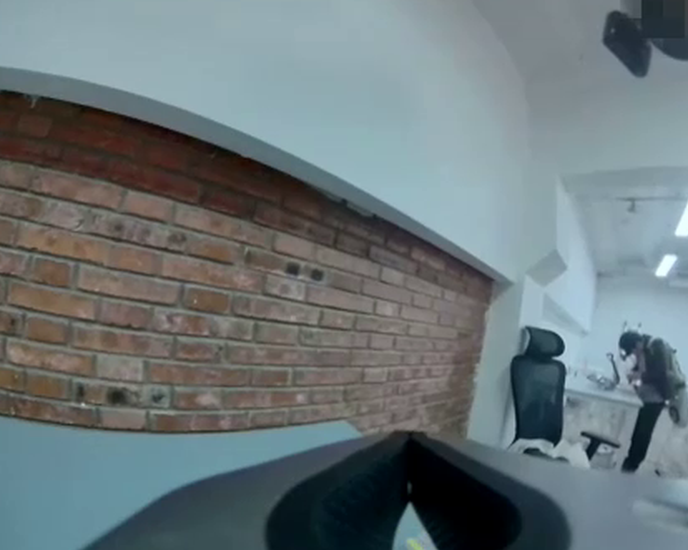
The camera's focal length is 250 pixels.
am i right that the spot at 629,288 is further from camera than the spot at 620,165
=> yes
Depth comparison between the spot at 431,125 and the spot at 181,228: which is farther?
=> The more distant is the spot at 431,125.
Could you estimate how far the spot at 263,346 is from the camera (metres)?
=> 0.629 metres from the camera.
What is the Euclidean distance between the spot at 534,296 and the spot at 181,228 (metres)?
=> My estimate is 1.601 metres.
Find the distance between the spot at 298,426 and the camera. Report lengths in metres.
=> Approximately 0.656 metres.
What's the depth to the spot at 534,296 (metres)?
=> About 1.183 metres from the camera.
